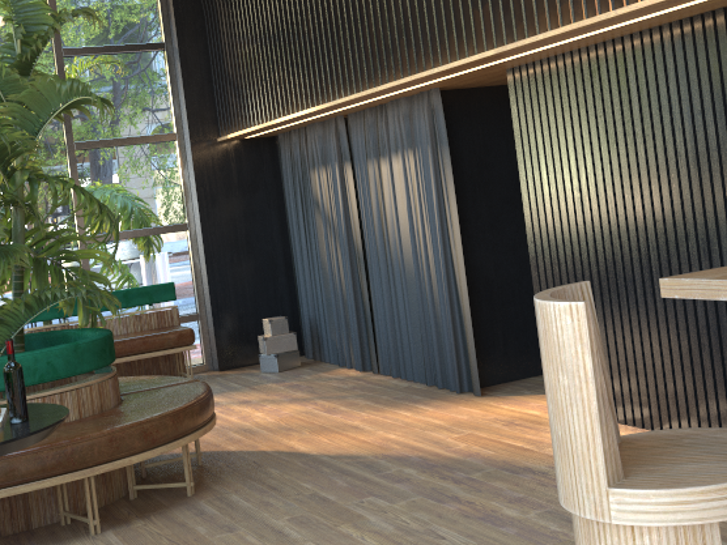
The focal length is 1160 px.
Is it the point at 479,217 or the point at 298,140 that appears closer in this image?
the point at 479,217

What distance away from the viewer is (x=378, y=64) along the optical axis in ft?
23.5

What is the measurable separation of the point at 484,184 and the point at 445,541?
3653mm

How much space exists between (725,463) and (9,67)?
4.87 m

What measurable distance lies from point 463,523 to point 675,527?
8.01 ft

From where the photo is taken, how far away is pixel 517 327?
314 inches

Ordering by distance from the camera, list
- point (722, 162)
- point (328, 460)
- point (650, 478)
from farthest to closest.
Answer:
point (328, 460)
point (722, 162)
point (650, 478)

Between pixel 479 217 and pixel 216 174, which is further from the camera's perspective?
pixel 216 174

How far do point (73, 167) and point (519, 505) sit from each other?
6.17 meters

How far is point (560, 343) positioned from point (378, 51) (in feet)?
15.9

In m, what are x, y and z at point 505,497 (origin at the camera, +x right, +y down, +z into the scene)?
(0.63, 0.98, 5.17)

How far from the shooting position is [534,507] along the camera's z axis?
4953 millimetres

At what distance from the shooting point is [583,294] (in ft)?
9.50

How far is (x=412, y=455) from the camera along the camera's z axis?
6.19m

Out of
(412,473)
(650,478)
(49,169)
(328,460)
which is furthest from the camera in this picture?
(49,169)

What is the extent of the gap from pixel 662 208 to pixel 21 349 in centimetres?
354

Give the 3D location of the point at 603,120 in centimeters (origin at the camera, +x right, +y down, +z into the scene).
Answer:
(125, -79, 600)

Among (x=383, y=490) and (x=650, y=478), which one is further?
(x=383, y=490)

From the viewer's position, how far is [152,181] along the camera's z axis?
1031 centimetres

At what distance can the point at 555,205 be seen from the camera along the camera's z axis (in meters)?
6.53

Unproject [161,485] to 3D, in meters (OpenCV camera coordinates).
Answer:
(-1.02, 1.08, 6.00)

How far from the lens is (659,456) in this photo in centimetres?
271

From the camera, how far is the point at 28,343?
266 inches
